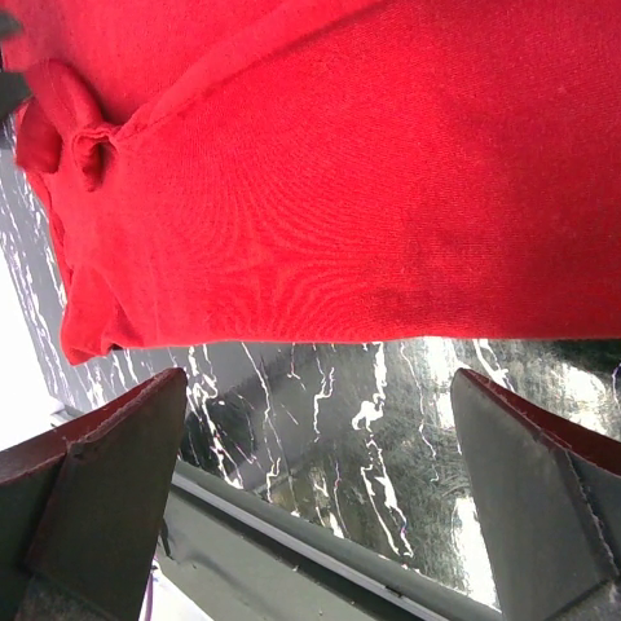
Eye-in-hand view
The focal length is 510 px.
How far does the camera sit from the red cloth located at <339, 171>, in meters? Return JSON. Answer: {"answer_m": 0.190}
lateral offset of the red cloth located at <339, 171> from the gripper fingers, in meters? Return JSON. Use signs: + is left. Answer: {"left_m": -0.008}
